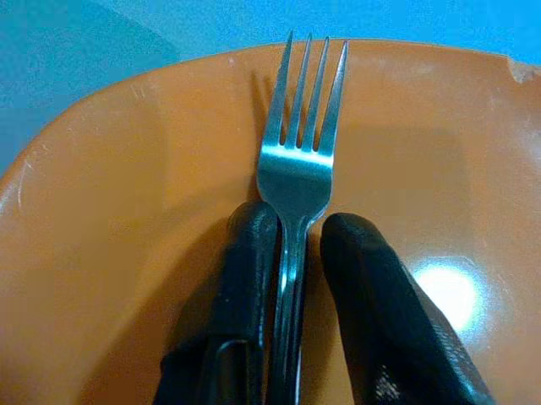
* **the steel fork at 302,152 z distance from camera:** 112 millimeters
* **pixel 243,32 z-depth:** 142 millimeters
* **pixel 491,245 or pixel 24,375 nearer camera:** Pixel 24,375
* **pixel 193,97 depth:** 114 millimeters
* **lens-to-pixel 204,206 distance:** 106 millimeters
* **pixel 431,71 ↔ the steel fork at 302,152 distance:** 62 millimeters
